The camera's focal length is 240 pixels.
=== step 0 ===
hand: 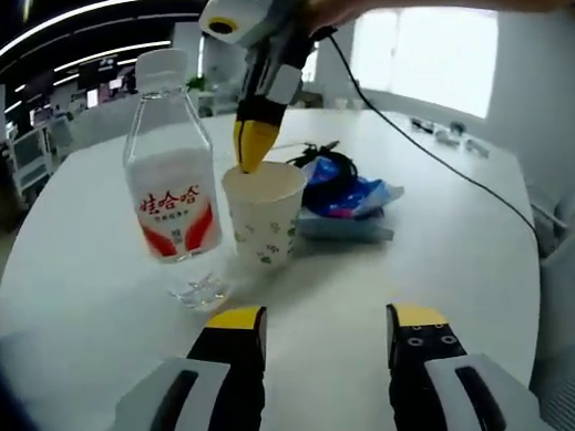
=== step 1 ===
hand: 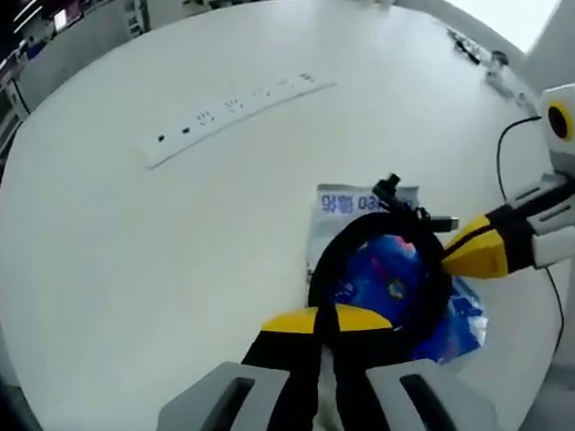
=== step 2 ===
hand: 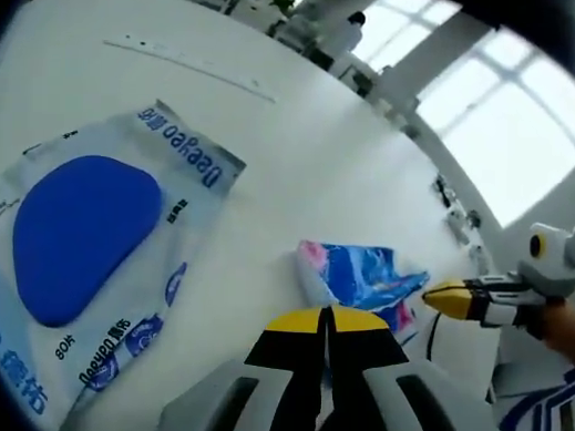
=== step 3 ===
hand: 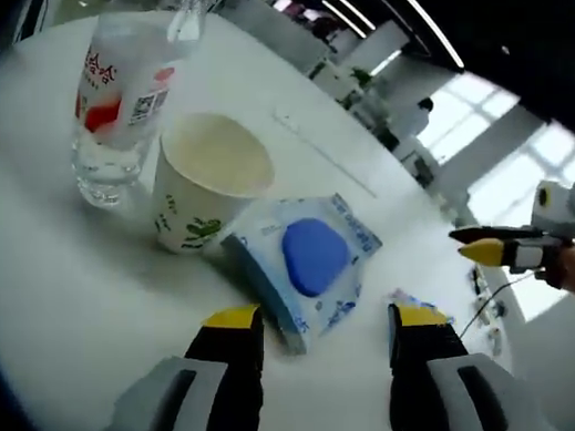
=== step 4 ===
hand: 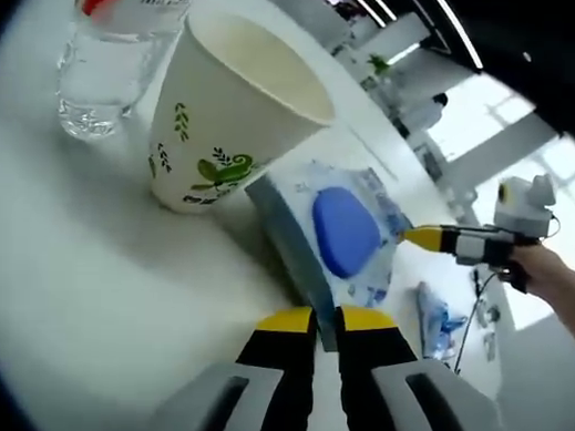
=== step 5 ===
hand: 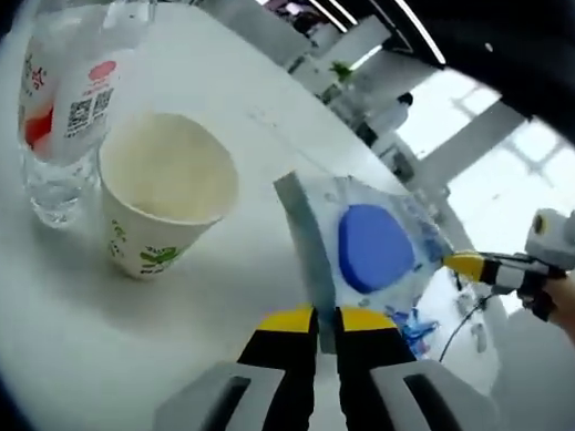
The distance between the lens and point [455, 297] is 696 mm.
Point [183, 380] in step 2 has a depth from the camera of 86 mm.
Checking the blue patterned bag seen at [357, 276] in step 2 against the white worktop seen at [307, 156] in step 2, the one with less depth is the blue patterned bag.
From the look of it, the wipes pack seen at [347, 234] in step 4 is 182 mm from the camera.
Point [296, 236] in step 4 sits 124 mm from the camera.
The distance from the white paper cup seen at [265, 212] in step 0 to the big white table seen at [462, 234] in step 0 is 270 mm.
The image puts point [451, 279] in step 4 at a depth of 458 mm.
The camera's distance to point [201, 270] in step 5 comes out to 164 mm.
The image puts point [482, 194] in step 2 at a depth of 1558 mm.
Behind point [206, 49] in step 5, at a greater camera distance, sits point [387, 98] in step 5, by 3385 mm.
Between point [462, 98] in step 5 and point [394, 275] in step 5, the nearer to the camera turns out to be point [394, 275] in step 5.
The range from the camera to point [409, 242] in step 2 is 331 mm.
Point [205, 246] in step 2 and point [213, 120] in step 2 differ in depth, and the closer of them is point [205, 246] in step 2.
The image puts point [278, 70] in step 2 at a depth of 457 mm.
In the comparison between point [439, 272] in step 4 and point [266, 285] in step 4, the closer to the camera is point [266, 285] in step 4.
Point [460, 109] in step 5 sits 2474 mm from the camera.
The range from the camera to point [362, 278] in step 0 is 203 mm.
